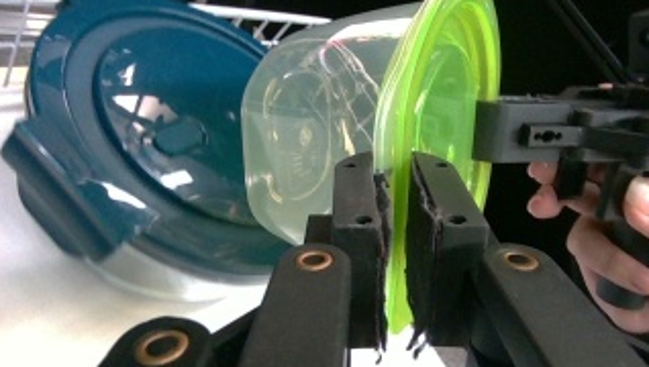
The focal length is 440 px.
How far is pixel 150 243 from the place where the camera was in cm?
15.0

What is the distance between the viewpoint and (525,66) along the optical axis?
3.432ft

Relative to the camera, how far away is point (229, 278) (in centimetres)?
17.1

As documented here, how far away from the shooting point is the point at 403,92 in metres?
0.102

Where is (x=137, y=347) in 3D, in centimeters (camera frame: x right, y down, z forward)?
(-2.3, 2.1, 5.7)

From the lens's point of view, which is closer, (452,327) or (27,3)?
(452,327)

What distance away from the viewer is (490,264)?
7.0 centimetres

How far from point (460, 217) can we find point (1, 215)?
189 millimetres

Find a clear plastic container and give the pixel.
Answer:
[315,137]

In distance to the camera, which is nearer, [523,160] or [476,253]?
[476,253]

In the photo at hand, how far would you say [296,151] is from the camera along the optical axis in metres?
0.166

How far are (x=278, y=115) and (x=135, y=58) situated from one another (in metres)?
0.070

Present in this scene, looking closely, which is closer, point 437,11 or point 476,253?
point 476,253

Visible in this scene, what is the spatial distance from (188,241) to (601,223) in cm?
20.7

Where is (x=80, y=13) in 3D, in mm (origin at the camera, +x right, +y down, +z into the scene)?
(-97, -68, 181)

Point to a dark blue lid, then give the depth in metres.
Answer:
[139,125], 0.169 metres

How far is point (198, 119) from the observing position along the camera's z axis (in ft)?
0.635

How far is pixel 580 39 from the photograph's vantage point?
0.959m

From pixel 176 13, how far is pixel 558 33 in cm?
101.3
